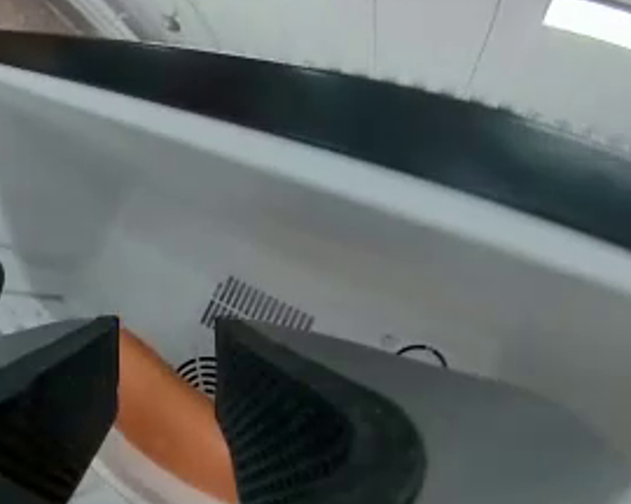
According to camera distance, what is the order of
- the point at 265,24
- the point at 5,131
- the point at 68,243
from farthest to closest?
the point at 265,24
the point at 68,243
the point at 5,131

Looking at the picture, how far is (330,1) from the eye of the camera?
2.074 m

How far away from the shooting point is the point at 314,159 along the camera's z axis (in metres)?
0.093

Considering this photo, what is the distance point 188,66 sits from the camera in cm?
9.9

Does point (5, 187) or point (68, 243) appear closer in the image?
point (5, 187)

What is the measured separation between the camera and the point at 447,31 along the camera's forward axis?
212.1 cm

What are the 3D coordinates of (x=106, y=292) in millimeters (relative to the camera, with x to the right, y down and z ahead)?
(-193, 49, 305)

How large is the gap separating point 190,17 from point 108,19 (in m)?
0.771

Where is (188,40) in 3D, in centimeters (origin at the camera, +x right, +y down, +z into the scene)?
(-118.7, -216.0, 303.1)

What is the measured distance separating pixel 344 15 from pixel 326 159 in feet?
8.642

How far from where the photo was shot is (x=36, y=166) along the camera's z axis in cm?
19.4

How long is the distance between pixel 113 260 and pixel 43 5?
3183 millimetres

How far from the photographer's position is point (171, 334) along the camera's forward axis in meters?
0.301

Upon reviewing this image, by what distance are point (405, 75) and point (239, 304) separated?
9.819ft

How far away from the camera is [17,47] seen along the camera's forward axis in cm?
10.9

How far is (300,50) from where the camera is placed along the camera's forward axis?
2779 millimetres

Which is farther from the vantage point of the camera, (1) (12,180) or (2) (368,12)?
(2) (368,12)

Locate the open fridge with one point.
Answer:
(118, 183)
